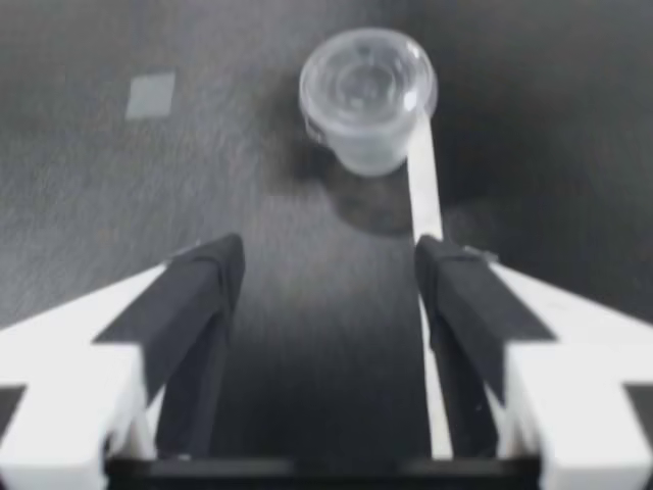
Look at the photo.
### i need the depth for point 294,180
About 23.8cm.

### Estimate, in the real 3D scene, the distance from point 294,180 to point 631,109.
About 12.4cm.

### how far away is point 106,47 from the camera in this shot
About 28.7cm.

### Determine the distance from point 454,174 to point 626,347.
About 16.5cm.

### What depth does the camera see point 631,109 at?
About 23.4cm.

### If I drew a straight line from point 203,161 to point 106,47, how long would it be?
About 8.5cm.

### Depth estimate for point 203,161, please.
About 24.8cm.

### Checking: how far is point 626,347 from my camera right now?
About 7.0cm.

